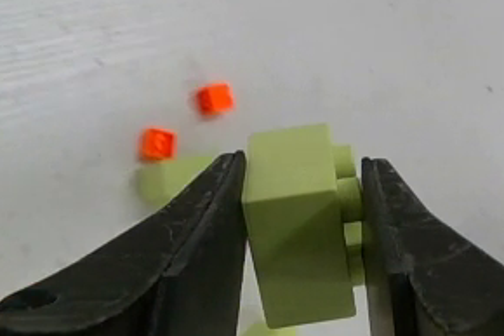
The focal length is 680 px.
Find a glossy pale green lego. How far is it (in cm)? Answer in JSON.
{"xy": [294, 208], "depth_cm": 13.3}
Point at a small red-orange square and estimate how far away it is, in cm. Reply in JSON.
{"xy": [159, 143], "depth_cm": 37.7}
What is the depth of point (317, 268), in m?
0.139
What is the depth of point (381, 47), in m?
0.508
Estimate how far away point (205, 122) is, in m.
0.405
